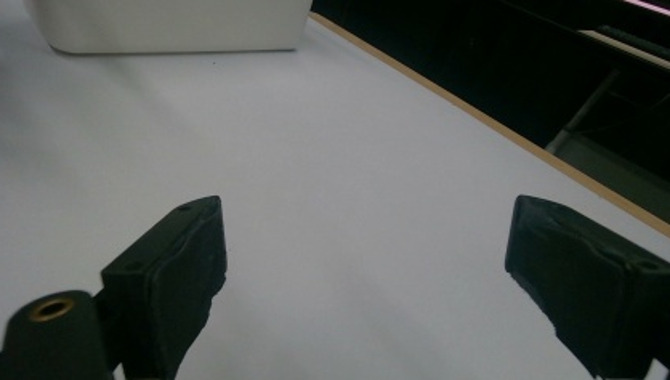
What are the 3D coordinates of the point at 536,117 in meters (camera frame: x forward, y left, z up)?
(1.756, -1.019, 0.366)

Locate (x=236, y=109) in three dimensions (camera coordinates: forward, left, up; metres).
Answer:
(0.302, 0.085, 0.070)

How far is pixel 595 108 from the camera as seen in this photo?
4.642 ft

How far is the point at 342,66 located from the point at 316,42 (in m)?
0.07

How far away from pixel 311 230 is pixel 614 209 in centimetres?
34.5

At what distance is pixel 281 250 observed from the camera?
20.2 centimetres

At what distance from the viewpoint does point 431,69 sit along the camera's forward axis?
1.54 metres

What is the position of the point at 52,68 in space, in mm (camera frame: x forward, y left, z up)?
(271, 221, 96)

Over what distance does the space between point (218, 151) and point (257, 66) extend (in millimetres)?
166

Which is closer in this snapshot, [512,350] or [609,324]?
[609,324]

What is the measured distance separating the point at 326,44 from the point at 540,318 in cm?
43.5

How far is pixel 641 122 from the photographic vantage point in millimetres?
1454

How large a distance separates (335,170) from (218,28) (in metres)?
0.21

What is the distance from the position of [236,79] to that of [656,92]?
5.661 ft

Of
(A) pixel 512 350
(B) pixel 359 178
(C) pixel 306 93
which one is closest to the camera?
(A) pixel 512 350

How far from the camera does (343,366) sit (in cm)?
16.2

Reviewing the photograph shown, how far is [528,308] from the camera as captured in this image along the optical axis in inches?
8.79

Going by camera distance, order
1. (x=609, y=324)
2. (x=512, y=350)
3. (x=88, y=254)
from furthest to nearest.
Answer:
(x=512, y=350) > (x=88, y=254) > (x=609, y=324)

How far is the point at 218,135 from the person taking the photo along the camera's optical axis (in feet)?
0.88

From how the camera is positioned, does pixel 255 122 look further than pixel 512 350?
Yes

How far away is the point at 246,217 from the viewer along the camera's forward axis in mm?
213

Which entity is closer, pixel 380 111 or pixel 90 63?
pixel 90 63

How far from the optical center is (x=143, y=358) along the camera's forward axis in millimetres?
65
